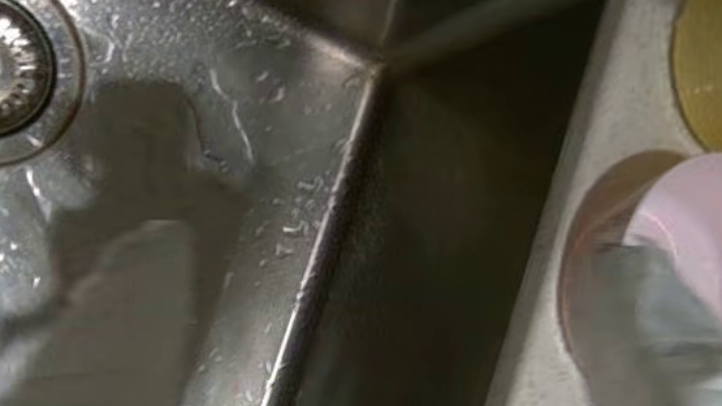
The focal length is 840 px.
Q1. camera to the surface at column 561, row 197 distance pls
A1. 39.9cm

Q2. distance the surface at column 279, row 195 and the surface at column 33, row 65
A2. 17.1cm

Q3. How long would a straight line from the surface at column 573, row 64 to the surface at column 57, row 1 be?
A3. 30.3cm

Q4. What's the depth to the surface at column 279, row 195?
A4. 55.9cm

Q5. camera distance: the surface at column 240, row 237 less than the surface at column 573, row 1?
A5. no

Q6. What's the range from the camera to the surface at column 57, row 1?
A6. 51.2cm

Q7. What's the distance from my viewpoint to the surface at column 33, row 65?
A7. 50.2cm

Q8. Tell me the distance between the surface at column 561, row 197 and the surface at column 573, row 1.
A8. 10.8cm

